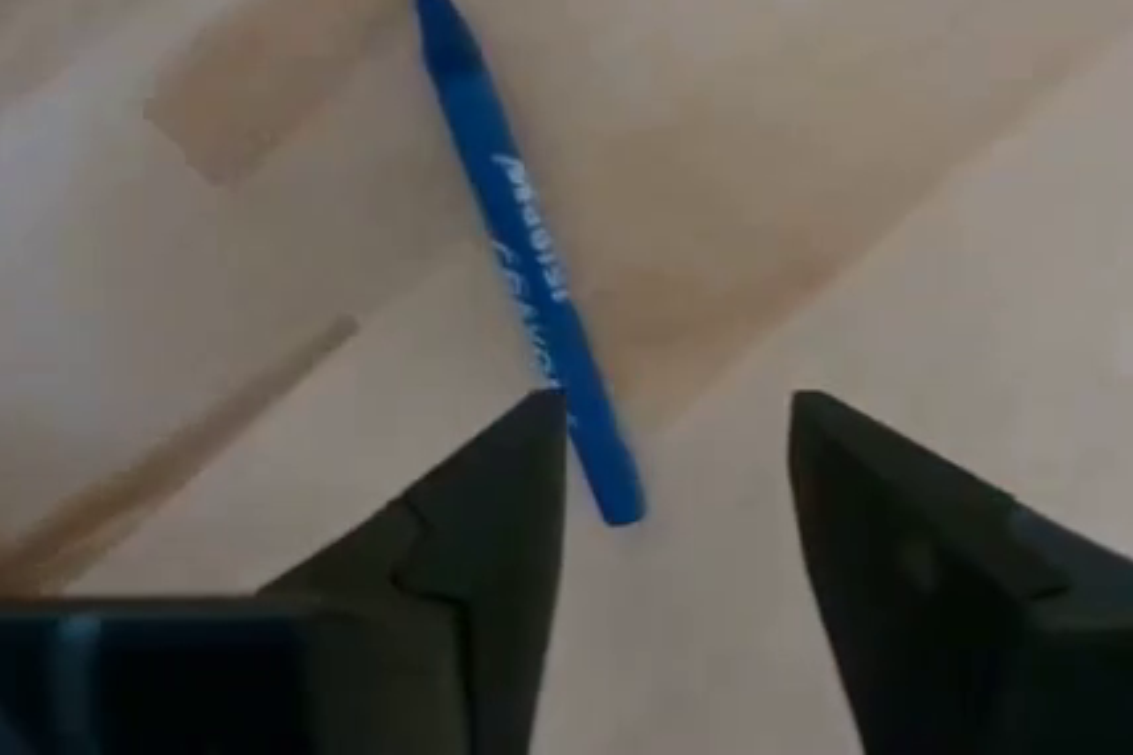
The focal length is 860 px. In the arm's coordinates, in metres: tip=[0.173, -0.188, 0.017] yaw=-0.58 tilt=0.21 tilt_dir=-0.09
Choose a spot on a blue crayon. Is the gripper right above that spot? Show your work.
Blue crayon: pixel (530, 258)
Spot straight below the gripper: (634, 345)
Offset right in the picture ≈ -0.018 m
Offset up in the picture ≈ 0.018 m
Picture right, in the arm's axes = (cos(yaw), sin(yaw)) = (cos(-0.58), sin(-0.58)) = (0.836, -0.548)
Picture up, in the arm's axes = (-sin(yaw), cos(yaw)) = (0.548, 0.836)
Move = offset right × picture right + offset up × picture up = -0.018 × (0.836, -0.548) + 0.018 × (0.548, 0.836) = (-0.005, 0.025) m
Target = tip + move = (0.173, -0.188) + (-0.005, 0.025) = (0.168, -0.163) m
Length of the move = √((-0.005)² + 0.025²) = 0.025 m
Lined up (within 0.02 m)? 0.025 ≥ 0.02, so no
